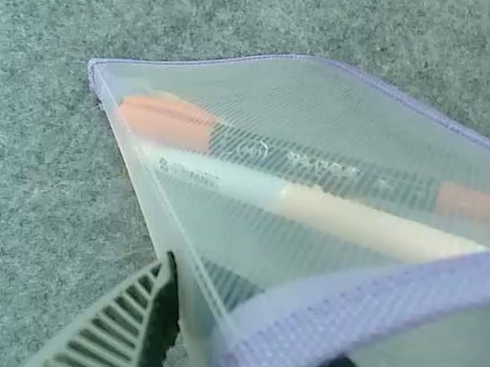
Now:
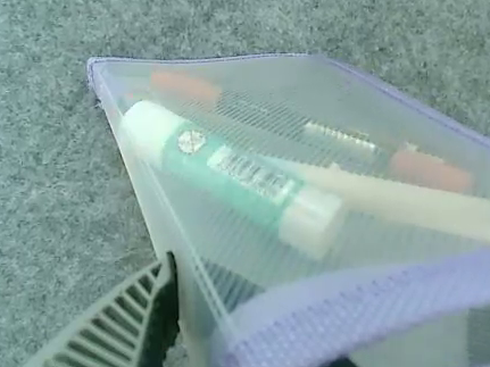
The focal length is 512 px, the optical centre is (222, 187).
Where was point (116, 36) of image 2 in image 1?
[118, 36]
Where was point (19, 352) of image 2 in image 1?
[21, 351]
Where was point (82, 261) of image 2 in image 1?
[84, 260]
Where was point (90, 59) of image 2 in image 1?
[91, 60]
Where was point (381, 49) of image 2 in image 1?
[382, 49]
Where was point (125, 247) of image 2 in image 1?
[127, 246]
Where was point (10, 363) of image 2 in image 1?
[12, 361]
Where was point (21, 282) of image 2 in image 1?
[23, 281]
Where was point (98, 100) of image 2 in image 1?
[99, 101]
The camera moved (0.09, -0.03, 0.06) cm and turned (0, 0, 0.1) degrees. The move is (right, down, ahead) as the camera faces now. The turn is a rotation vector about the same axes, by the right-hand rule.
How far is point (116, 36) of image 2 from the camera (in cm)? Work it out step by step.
Same point in image 1: (118, 36)
Lens distortion: small
Corrected for the turn = (118, 36) rotated by (0, 0, -0.1) degrees = (118, 36)
Disparity in x = 118 - 116 = 2 px, too small to triangulate
Depth: about 26.0 cm
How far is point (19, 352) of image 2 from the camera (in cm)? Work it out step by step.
Same point in image 1: (21, 351)
Lens distortion: small
Corrected for the turn = (21, 351) rotated by (0, 0, -0.1) degrees = (21, 351)
Disparity in x = 21 - 19 = 2 px, too small to triangulate
Depth: about 24.9 cm
